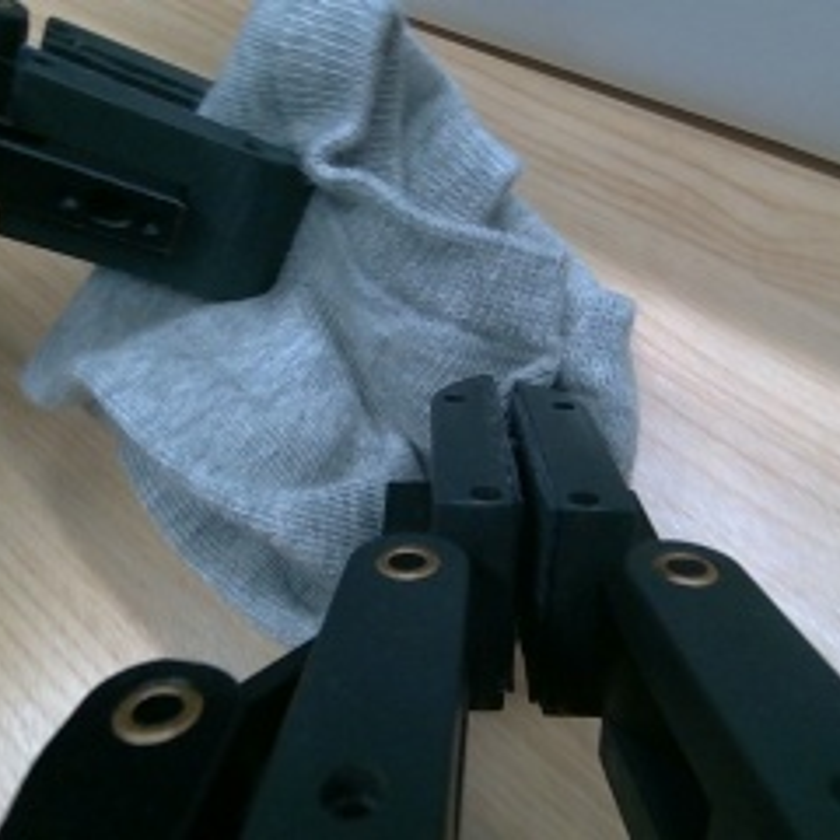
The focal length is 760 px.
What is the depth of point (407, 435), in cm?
9.8
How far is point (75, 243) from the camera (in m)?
0.095
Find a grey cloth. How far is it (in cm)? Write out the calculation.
Position in the image: (264, 393)
Edge pixels: (135, 481), (512, 180)
Span in pixels = √((512 − 135)² + (481 − 180)²) = 482 px
Physical span ≈ 6.3 cm
Distance = focal length × physical span / span in pixels = 760 × 6.3 / 482 = 9.9 cm
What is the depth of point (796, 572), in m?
0.110
